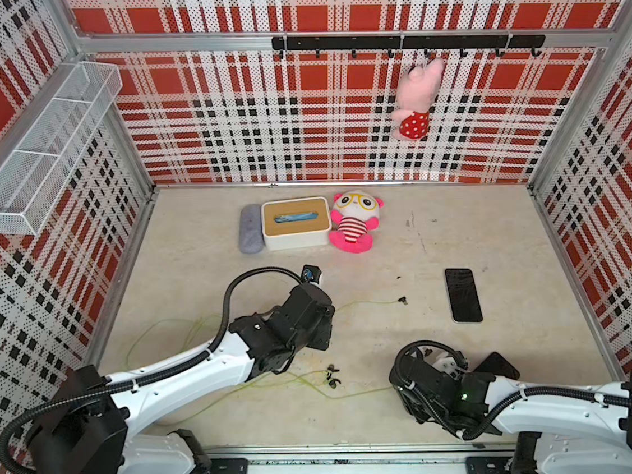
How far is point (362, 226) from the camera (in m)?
1.066
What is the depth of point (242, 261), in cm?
108.1
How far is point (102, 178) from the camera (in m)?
1.054
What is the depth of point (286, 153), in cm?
121.6
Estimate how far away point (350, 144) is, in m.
1.184
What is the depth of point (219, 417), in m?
0.827
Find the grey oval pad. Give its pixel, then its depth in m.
(252, 240), 1.068 m
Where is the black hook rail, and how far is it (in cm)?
(314, 44), 90.1 cm
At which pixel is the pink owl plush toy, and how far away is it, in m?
(356, 214), 1.081 m
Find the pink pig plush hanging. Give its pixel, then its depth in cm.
(418, 86), 92.7 cm
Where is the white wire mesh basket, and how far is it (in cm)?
(19, 202), 69.3 cm
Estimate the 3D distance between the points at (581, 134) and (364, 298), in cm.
71.0
